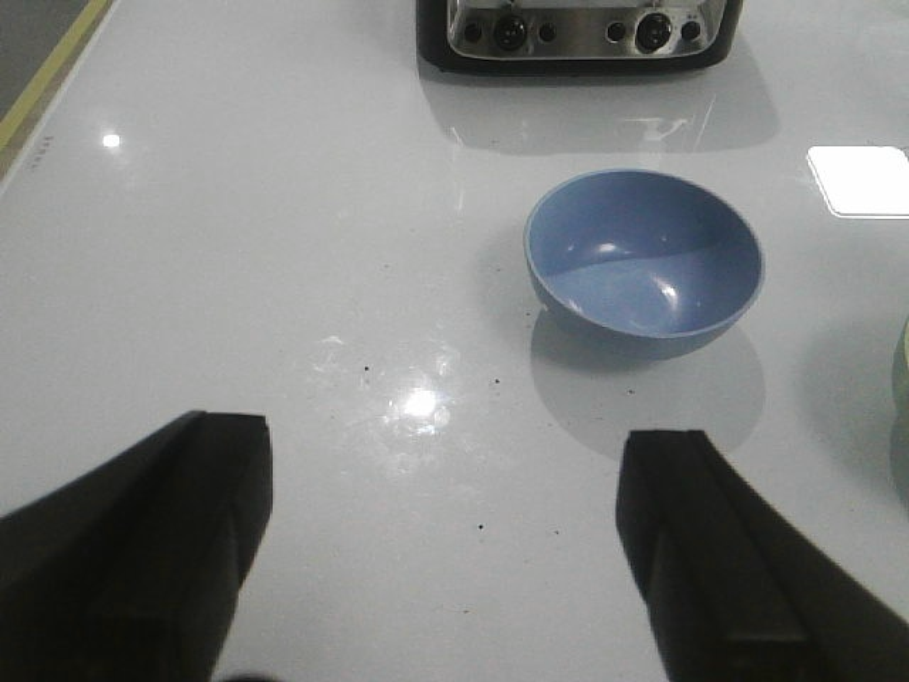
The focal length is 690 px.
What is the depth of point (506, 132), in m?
0.563
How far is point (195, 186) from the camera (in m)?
0.523
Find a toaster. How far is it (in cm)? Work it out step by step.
Pixel: (472, 36)
Edges: (416, 37), (732, 37)
Size in pixels = 732 - 416 = 316 px
Real size ≈ 25.8 cm
Distance from the camera = focal length * real size / size in pixels = 690 * 25.8 / 316 = 56.3 cm
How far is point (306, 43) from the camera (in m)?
0.650
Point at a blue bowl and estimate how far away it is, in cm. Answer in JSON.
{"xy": [645, 266], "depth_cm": 46.0}
